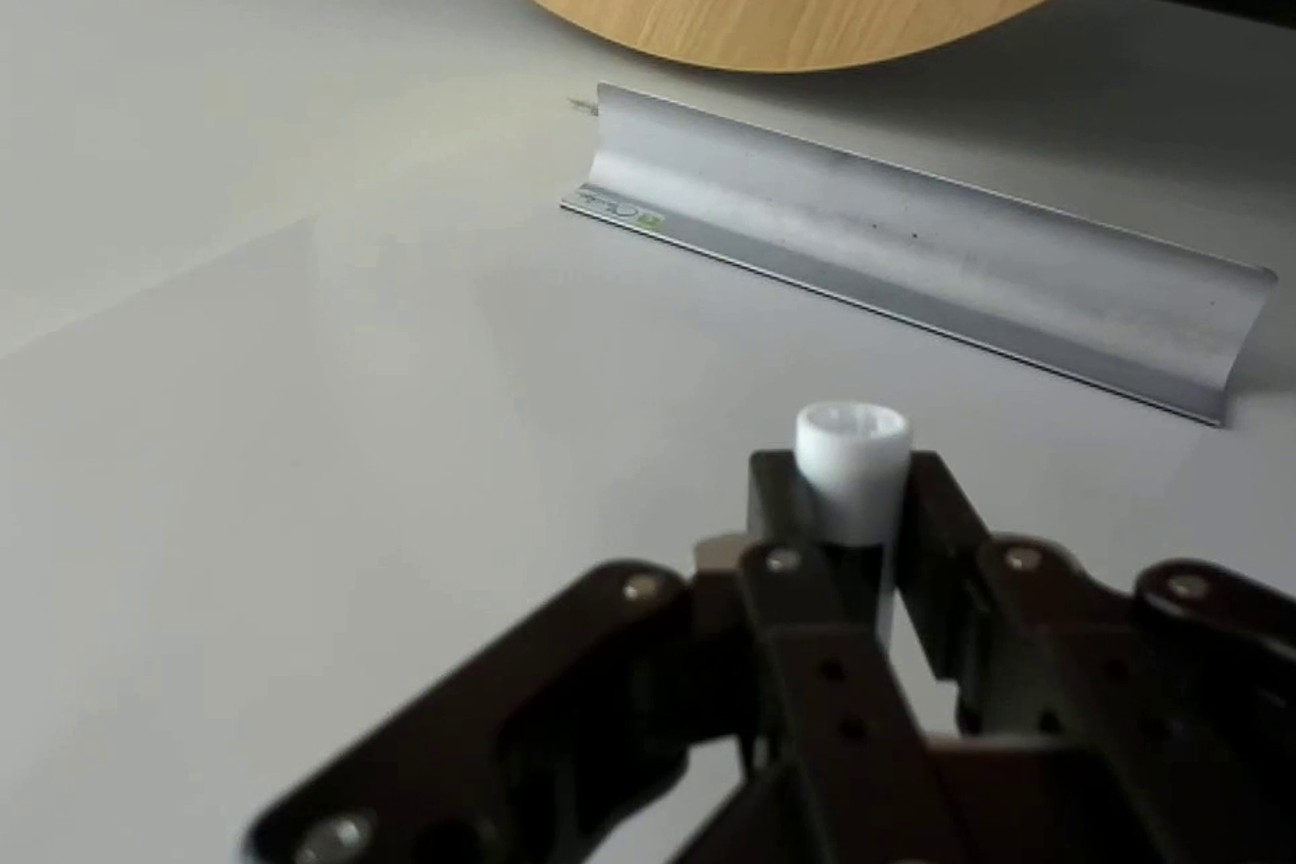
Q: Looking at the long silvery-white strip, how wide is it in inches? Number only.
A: 2.5
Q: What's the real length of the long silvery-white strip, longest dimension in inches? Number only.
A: 12.1
